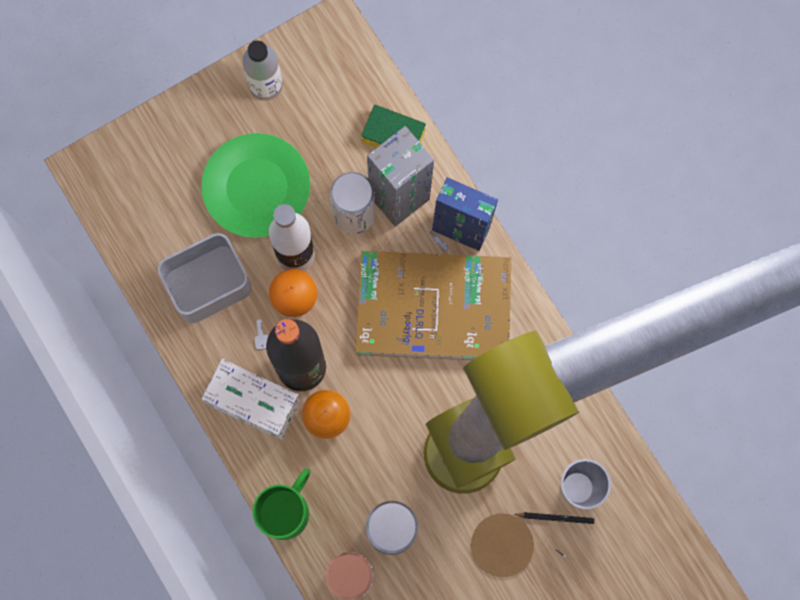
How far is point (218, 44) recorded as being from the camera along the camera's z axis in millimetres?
2859

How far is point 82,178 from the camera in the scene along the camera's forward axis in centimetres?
205.9

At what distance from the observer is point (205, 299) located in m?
2.016

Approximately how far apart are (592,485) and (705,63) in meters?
1.266

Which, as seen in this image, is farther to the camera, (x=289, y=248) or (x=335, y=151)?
(x=335, y=151)

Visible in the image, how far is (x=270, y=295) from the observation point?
197.2 centimetres

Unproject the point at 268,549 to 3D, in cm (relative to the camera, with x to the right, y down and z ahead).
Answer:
(-26.6, 50.5, 263.1)

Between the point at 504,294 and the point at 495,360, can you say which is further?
the point at 504,294

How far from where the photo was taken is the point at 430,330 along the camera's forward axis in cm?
198.4

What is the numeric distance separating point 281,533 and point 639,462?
1.809 ft

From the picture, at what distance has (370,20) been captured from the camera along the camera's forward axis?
9.432 ft

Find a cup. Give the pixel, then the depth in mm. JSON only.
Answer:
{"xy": [585, 484], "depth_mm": 1961}

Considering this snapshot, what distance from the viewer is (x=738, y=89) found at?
2.849 meters

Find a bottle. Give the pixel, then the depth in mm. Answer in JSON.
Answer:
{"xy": [296, 354], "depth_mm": 1773}

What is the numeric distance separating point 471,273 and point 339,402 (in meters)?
0.288

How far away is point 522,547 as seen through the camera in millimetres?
1941

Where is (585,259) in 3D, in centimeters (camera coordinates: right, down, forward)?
(39.5, -8.6, 276.5)

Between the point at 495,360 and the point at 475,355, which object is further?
the point at 475,355

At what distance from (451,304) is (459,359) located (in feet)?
0.283
